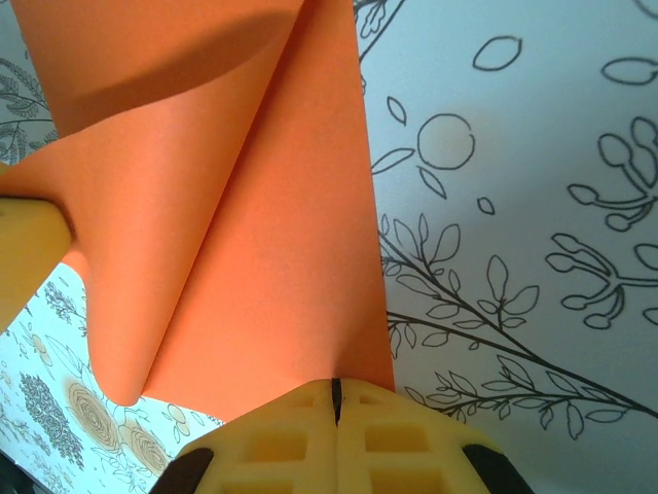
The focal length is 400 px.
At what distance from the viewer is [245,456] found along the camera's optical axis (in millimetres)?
62

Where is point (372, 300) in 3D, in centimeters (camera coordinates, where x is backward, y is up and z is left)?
(-8.0, -1.1, -0.8)

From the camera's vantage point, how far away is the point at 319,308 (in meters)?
0.087

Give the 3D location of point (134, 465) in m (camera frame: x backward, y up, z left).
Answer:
(-0.180, -0.099, 0.090)

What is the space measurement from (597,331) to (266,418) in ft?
0.185

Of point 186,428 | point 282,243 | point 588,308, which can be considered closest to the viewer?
point 588,308

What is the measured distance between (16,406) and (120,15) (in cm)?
26.7

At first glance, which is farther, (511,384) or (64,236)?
(64,236)

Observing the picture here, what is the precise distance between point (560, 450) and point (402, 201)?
5.3cm

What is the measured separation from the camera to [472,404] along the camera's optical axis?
0.077m

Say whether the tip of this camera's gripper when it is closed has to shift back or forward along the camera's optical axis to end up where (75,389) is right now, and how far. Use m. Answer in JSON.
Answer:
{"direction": "forward", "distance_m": 0.092}

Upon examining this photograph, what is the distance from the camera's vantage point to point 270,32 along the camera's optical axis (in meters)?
0.068

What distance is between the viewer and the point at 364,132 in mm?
69

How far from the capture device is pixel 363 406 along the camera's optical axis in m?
0.076

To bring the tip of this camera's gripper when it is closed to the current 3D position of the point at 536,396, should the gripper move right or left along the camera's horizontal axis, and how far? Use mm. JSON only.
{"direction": "right", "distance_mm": 35}

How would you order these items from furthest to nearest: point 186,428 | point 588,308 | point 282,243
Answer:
point 186,428, point 282,243, point 588,308

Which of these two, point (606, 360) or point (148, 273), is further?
point (148, 273)

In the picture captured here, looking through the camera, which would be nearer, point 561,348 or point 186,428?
point 561,348

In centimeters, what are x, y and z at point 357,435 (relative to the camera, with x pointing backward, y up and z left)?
(-6.6, -3.1, -0.4)

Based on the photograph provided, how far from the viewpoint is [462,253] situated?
6.8 centimetres

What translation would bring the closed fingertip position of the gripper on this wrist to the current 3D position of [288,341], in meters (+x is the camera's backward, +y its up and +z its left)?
(-0.002, 0.013, 0.011)

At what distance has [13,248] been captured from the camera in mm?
87

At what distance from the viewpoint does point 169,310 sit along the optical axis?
0.348 ft

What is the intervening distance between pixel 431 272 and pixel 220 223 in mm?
47

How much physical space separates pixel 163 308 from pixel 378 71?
7.8 centimetres

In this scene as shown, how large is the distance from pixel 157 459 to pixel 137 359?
75mm

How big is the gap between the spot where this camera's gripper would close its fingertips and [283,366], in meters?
0.016
